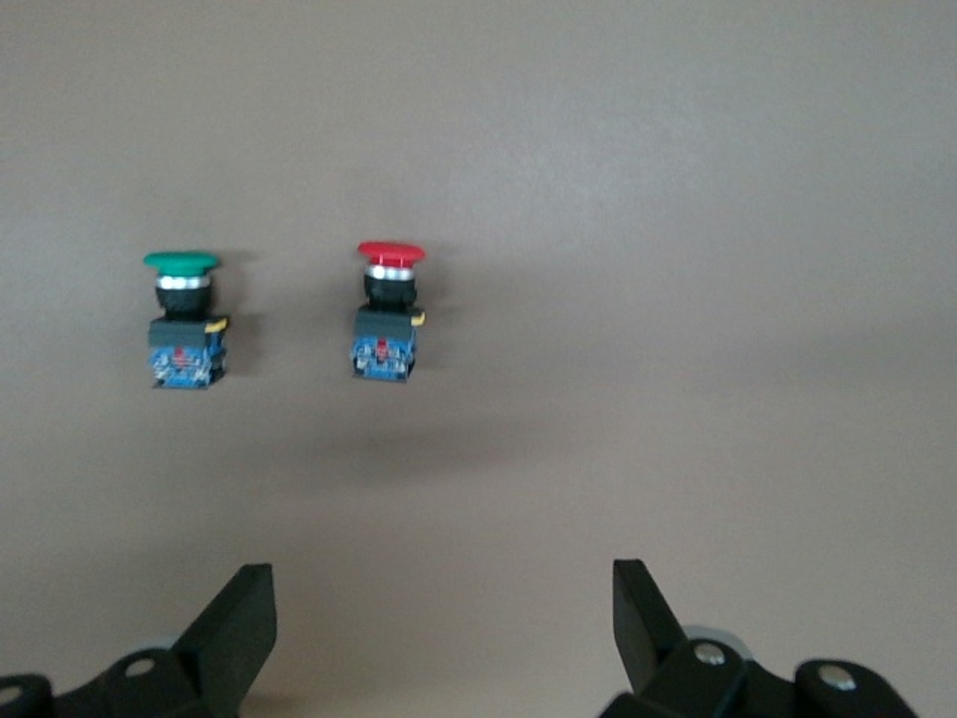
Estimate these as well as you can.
Prompt: Quick one: lateral offset from the jaws to the red button at 388,313?
Response: left by 4.2 centimetres

Prompt: How much reach is still needed along the approach axis to get level with the red button at 388,313?
Response: about 18.0 centimetres

